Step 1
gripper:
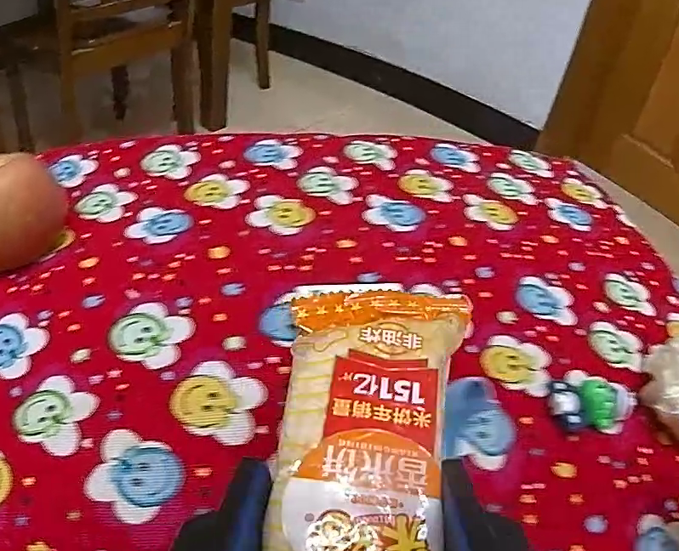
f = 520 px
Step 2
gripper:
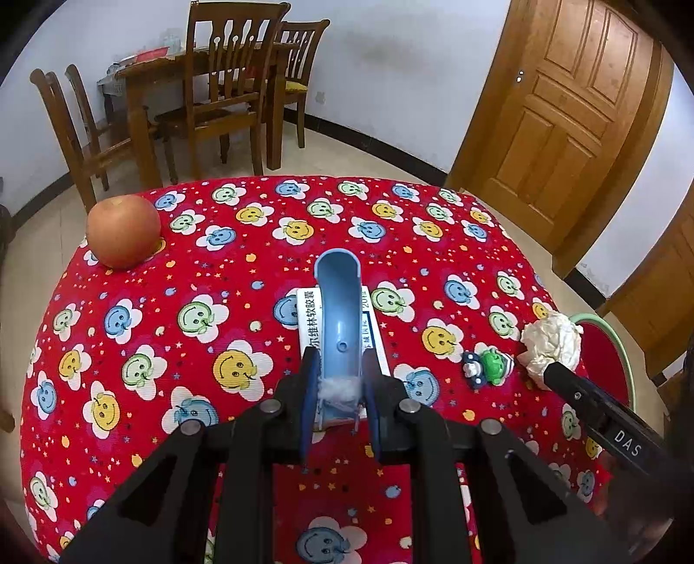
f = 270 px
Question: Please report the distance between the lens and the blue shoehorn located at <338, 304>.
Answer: 119mm

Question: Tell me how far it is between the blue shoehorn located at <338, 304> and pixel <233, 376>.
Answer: 88mm

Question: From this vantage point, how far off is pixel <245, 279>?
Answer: 199mm

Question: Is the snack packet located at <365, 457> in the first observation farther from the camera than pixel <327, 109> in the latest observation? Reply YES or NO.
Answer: NO

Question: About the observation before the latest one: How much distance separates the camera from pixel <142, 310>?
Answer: 245mm

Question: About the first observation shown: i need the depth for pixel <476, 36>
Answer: 1595mm

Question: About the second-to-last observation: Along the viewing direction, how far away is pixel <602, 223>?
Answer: 376mm

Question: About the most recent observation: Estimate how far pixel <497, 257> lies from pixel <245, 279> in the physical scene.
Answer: 271mm

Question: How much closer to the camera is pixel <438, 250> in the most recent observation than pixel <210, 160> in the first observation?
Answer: 95mm

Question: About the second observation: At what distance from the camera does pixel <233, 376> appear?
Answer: 150mm

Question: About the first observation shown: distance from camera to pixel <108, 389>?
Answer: 208mm

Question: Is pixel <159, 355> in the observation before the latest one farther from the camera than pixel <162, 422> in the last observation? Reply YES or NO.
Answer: YES

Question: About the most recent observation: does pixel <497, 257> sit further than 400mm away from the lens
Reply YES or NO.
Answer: NO

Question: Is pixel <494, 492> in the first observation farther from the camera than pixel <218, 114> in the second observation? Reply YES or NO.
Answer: NO

